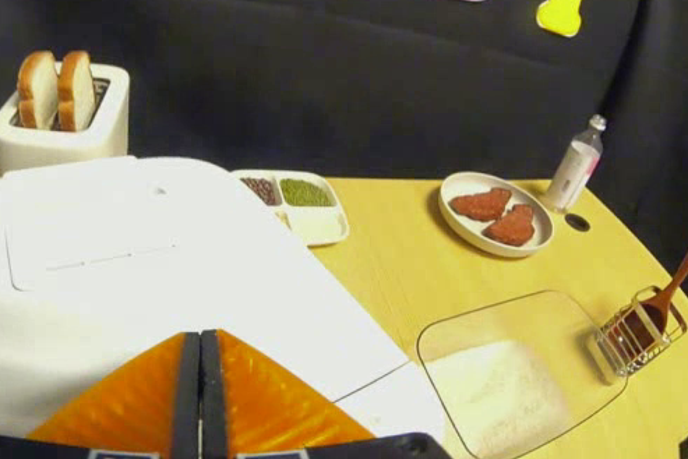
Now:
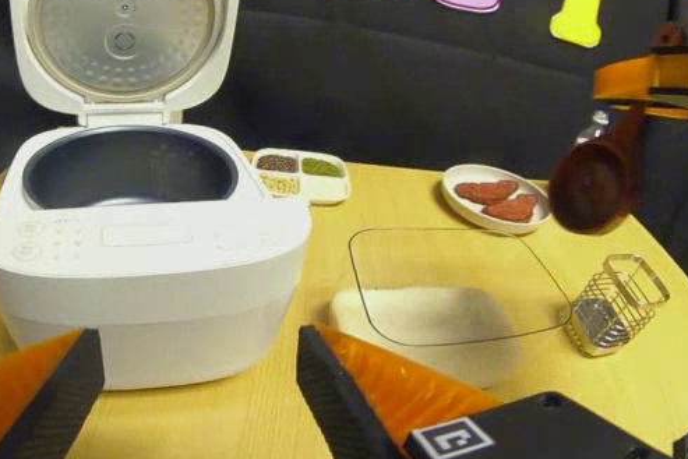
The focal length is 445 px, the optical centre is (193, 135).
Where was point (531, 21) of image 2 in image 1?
[519, 10]
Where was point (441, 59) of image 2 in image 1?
[431, 55]
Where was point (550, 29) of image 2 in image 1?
[536, 19]
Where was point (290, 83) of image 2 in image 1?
[258, 82]
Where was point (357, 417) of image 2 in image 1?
on the gripper
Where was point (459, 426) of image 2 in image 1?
on the gripper
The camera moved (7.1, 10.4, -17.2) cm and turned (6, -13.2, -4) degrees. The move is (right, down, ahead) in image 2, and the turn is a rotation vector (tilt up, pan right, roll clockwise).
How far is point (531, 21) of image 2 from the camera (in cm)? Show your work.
In image 1: (519, 10)
Lens distortion: too large to triangulate
Depth by eye ~ 63.9 cm
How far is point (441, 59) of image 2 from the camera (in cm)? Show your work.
In image 1: (431, 55)
Lens distortion: too large to triangulate
Depth by eye ~ 70.5 cm
